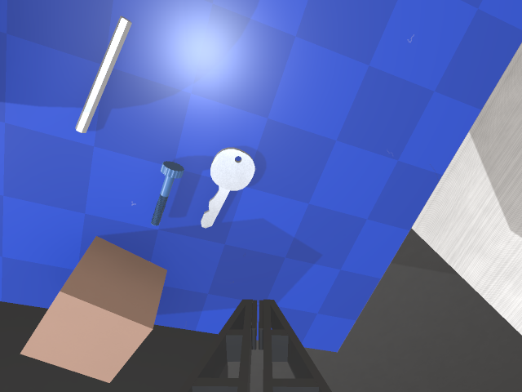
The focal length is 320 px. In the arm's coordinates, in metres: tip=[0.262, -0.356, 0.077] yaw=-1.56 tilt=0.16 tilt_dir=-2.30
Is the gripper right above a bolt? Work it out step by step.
Bolt: pixel (171, 173)
Spot straight below the gripper: (247, 234)
Offset right in the image ≈ -0.040 m
Offset up in the image ≈ 0.048 m
Image right, in the arm's axes = (cos(yaw), sin(yaw)) = (cos(-1.56), sin(-1.56)) = (0.011, -1.000)
Image up, in the arm's axes = (-sin(yaw), cos(yaw)) = (1.000, 0.011)
Move = offset right * image right + offset up * image up = -0.040 * (0.011, -1.000) + 0.048 * (1.000, 0.011) = (0.048, 0.041) m
Target = tip + move = (0.262, -0.356) + (0.048, 0.041) = (0.310, -0.315) m
Distance to move = sqrt(0.048^2 + 0.041^2) = 0.063 m
Lined up (within 0.02 m)? 0.063 >= 0.02, so no
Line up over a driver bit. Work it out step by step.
Driver bit: pixel (104, 73)
Spot straight below the gripper: (247, 234)
Offset right in the image ≈ -0.067 m
Offset up in the image ≈ 0.099 m
Image right, in the arm's axes = (cos(yaw), sin(yaw)) = (cos(-1.56), sin(-1.56)) = (0.011, -1.000)
Image up, in the arm's axes = (-sin(yaw), cos(yaw)) = (1.000, 0.011)
Move = offset right * image right + offset up * image up = -0.067 * (0.011, -1.000) + 0.099 * (1.000, 0.011) = (0.098, 0.068) m
Target = tip + move = (0.262, -0.356) + (0.098, 0.068) = (0.360, -0.288) m
Distance to move = sqrt(0.098^2 + 0.068^2) = 0.119 m
Lined up already (within 0.02 m)? 0.119 >= 0.02, so no
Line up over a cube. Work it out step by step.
Cube: pixel (99, 313)
Spot straight below the gripper: (247, 234)
Offset right in the image ≈ -0.078 m
Offset up in the image ≈ -0.010 m
Image right, in the arm's axes = (cos(yaw), sin(yaw)) = (cos(-1.56), sin(-1.56)) = (0.011, -1.000)
Image up, in the arm's axes = (-sin(yaw), cos(yaw)) = (1.000, 0.011)
Move = offset right * image right + offset up * image up = -0.078 * (0.011, -1.000) + (-0.010) * (1.000, 0.011) = (-0.011, 0.078) m
Target = tip + move = (0.262, -0.356) + (-0.011, 0.078) = (0.251, -0.278) m
Distance to move = sqrt((-0.011)^2 + 0.078^2) = 0.079 m
Lined up already (within 0.02 m)? 0.079 >= 0.02, so no
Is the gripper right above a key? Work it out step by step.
Key: pixel (227, 179)
Spot straight below the gripper: (247, 234)
Offset right in the image ≈ -0.011 m
Offset up in the image ≈ 0.040 m
Image right, in the arm's axes = (cos(yaw), sin(yaw)) = (cos(-1.56), sin(-1.56)) = (0.011, -1.000)
Image up, in the arm's axes = (-sin(yaw), cos(yaw)) = (1.000, 0.011)
Move = offset right * image right + offset up * image up = -0.011 * (0.011, -1.000) + 0.040 * (1.000, 0.011) = (0.040, 0.011) m
Target = tip + move = (0.262, -0.356) + (0.040, 0.011) = (0.302, -0.345) m
Distance to move = sqrt(0.040^2 + 0.011^2) = 0.041 m
Lined up (within 0.02 m)? 0.041 >= 0.02, so no
